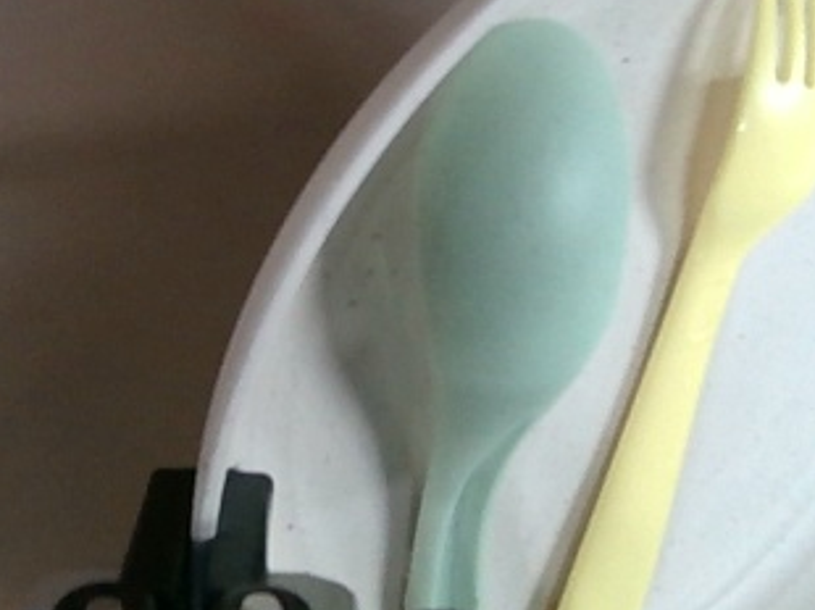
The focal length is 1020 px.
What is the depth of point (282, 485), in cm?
16.2
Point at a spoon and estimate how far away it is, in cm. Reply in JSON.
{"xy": [521, 159], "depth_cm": 14.8}
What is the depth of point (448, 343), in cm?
15.9
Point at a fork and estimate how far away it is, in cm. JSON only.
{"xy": [779, 140], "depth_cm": 16.9}
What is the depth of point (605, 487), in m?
0.20
